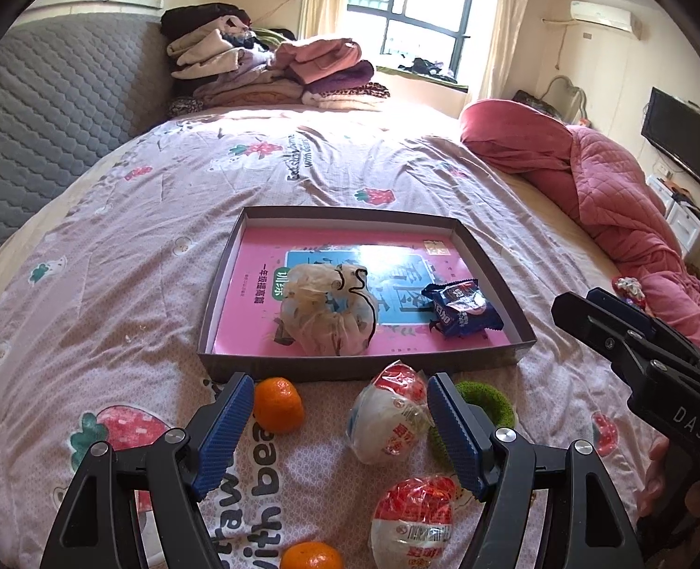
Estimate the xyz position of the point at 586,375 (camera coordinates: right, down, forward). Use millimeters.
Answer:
(291, 106, 251)

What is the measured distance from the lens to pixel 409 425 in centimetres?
15.5

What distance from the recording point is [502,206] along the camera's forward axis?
541 millimetres

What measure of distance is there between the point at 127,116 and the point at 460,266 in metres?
1.139

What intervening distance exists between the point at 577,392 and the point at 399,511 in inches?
9.82

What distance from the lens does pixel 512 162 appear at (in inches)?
28.60

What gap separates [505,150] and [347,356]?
85.4 centimetres

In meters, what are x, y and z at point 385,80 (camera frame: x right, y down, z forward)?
(0.355, -1.979, 2.262)

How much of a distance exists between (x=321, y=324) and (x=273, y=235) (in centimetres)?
17.6

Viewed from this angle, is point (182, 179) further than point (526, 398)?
Yes

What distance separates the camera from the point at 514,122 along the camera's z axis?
0.686 m

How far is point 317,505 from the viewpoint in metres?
0.149

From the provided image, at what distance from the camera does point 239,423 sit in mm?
92

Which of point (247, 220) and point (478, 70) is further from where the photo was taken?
point (478, 70)

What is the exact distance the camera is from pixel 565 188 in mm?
622

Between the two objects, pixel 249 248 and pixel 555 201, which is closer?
pixel 249 248

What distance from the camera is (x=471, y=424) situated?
7.8cm

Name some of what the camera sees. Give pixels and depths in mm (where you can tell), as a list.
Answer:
- knotted plastic bag (324, 307): 233 mm
- green ring (487, 400)
- pink quilt (605, 186)
- shallow brown box (472, 259): 358 mm
- blue snack packet (463, 307): 260 mm
